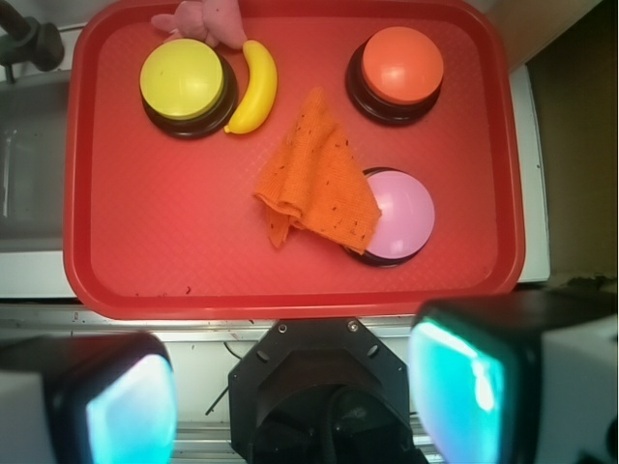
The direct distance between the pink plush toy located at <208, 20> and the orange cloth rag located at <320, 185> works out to 0.19 metres.
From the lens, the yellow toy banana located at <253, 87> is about 0.28 metres away.
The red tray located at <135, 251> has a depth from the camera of 0.29 metres.
